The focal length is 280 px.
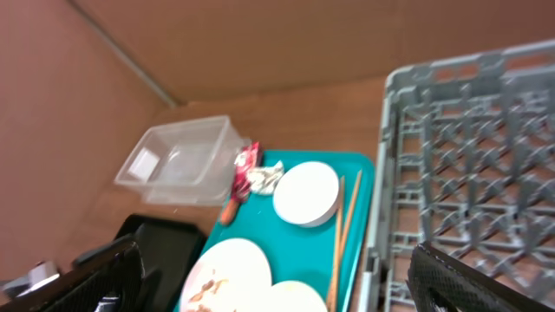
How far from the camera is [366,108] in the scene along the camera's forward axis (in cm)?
60.9

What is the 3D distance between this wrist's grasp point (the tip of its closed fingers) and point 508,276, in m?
0.38

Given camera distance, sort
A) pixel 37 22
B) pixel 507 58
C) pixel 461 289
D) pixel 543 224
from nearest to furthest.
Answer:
pixel 461 289
pixel 543 224
pixel 507 58
pixel 37 22

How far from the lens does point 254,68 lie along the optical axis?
0.79 metres

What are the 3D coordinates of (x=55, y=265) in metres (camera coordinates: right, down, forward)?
(-0.266, 0.134, 0.338)

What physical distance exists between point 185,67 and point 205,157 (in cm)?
32.5

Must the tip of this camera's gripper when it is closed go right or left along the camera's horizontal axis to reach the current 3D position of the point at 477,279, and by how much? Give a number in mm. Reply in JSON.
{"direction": "right", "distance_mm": 49}

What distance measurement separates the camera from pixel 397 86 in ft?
1.64

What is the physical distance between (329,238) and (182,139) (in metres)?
0.52

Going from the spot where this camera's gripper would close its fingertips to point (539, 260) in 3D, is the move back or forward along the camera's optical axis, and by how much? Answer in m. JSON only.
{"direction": "forward", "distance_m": 0.226}

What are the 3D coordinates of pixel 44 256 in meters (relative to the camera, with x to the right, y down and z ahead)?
(-0.670, 0.298, 0.811)

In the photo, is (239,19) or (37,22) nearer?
(239,19)

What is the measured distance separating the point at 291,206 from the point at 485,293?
17.08 inches

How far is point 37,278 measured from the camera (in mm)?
312

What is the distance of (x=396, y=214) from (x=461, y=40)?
0.37 meters

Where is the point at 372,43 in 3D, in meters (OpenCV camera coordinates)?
(0.209, -0.238, 0.600)

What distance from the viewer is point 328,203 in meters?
0.46

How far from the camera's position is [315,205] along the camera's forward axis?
47.1 centimetres

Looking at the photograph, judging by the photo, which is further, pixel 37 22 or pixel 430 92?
pixel 37 22

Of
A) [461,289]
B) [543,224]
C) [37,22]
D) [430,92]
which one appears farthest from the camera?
[37,22]

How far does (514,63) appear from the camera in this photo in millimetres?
432

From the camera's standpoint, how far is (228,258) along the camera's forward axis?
530 millimetres

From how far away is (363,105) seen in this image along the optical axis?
62.0cm

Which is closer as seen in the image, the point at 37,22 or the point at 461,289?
the point at 461,289

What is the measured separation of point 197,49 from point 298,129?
1.290 ft

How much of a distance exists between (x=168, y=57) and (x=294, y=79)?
1.363 feet

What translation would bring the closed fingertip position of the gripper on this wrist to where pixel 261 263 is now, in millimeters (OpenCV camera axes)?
(-23, 150, 386)
